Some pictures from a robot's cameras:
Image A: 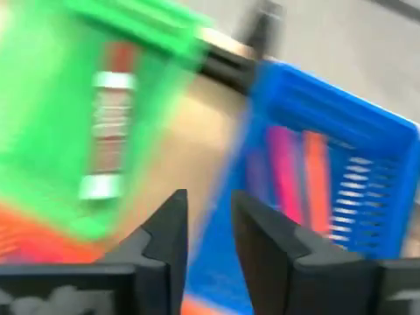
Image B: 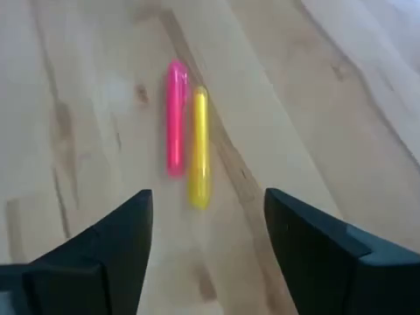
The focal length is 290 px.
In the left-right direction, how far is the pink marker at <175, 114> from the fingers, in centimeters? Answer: left 1.9
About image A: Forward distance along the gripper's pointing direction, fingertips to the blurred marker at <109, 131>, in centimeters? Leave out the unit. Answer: 9.9
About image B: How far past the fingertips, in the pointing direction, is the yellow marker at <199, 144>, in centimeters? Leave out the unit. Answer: 9.3
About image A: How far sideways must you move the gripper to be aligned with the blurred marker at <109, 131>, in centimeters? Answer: left 6.6
